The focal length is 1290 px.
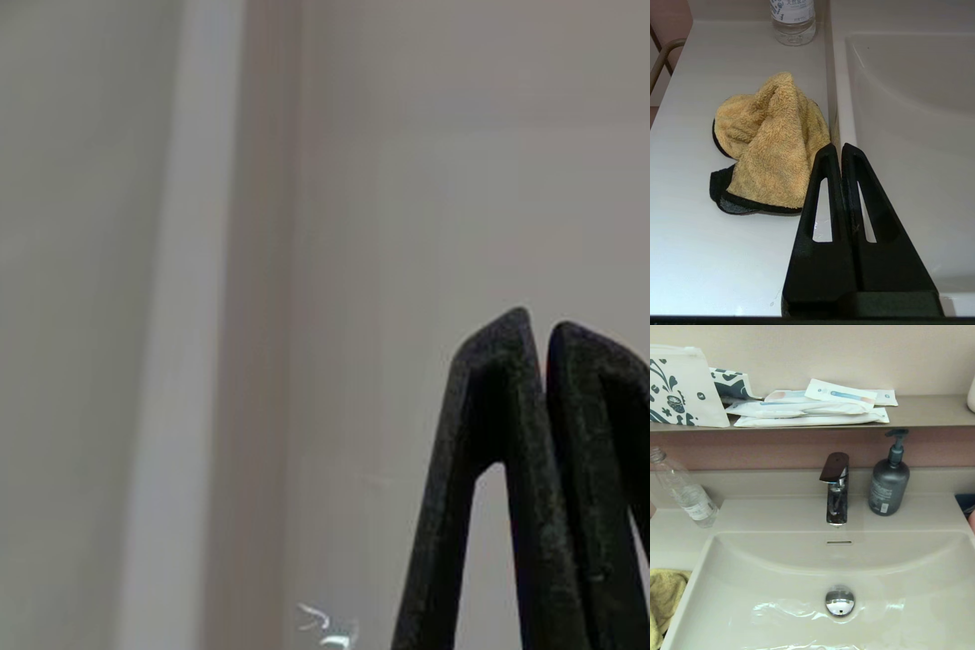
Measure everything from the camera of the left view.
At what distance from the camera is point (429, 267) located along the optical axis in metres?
0.331

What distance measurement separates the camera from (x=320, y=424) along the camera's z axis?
31.0 cm

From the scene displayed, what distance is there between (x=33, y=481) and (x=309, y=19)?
158mm

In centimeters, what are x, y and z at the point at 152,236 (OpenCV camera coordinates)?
(-3.7, -1.9, 29.0)

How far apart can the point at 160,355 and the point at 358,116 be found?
12.9 cm

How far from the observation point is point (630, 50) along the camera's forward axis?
36.3cm

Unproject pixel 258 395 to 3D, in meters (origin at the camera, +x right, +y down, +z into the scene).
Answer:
(-0.014, 0.016, 0.285)

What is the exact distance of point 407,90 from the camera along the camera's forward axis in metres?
0.366

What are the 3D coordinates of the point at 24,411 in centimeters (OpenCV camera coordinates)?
(-7.8, 2.3, 34.5)

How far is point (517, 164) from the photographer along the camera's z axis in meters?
0.346

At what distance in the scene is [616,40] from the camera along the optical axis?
0.366 meters

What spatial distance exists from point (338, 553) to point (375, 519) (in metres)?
0.012

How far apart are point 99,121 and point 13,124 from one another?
0.040 m

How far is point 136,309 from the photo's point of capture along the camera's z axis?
0.284m

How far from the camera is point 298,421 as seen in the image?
0.310 metres

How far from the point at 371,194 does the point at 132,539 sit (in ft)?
0.470

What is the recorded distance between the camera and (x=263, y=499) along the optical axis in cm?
27.8
